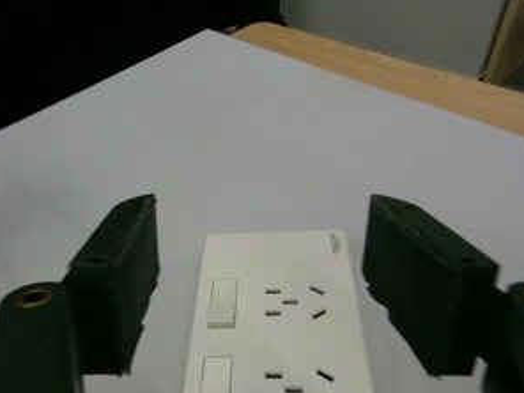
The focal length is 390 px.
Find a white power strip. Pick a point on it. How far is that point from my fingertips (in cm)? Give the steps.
Where the fingertips would meet: pixel (258, 218), depth: about 11.2 cm
White power strip: pixel (277, 351), depth: about 18.3 cm
Ahead = object depth - fingertip depth = 18.3 - 11.2 = 7.1 cm
Right of the fingertips: about 1.5 cm
Down from the fingertips: about 6.8 cm
Straight-line distance = sqrt(ahead^2 + right^2 + down^2) = sqrt(7.1^2 + 1.5^2 + 6.8^2) = 9.9 cm
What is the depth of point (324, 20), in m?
1.564
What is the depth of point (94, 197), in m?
0.320
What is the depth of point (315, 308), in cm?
19.6
